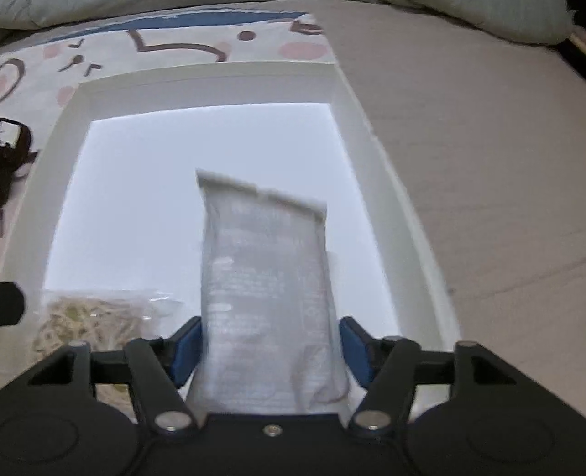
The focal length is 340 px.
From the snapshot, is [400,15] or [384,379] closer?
[384,379]

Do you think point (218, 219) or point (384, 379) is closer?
point (384, 379)

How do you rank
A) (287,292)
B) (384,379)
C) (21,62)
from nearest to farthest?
1. (384,379)
2. (287,292)
3. (21,62)

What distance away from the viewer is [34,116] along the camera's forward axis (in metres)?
0.304

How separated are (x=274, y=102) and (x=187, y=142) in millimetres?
101

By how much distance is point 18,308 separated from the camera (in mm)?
104

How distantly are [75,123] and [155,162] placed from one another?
10.0 centimetres

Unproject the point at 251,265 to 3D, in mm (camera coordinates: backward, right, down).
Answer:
(-129, -16, 11)

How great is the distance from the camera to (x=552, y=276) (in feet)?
0.899

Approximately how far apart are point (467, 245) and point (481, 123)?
0.217 metres

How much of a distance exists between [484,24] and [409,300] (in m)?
0.776

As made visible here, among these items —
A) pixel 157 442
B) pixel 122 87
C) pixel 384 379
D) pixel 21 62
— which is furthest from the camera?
pixel 21 62

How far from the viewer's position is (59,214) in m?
0.235

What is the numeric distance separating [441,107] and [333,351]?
393mm

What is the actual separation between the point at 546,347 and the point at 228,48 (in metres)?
0.498

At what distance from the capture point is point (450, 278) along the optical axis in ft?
0.860

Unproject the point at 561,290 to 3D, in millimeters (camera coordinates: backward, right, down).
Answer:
(-266, 277, 53)

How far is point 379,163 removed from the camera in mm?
240

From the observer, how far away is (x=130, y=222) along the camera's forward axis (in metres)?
0.240

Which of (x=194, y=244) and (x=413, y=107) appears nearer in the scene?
(x=194, y=244)

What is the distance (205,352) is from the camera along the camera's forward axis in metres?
0.115

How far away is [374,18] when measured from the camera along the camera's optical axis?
0.539 metres

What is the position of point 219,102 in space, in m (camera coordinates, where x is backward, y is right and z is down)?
(-0.319, -0.073, -0.138)
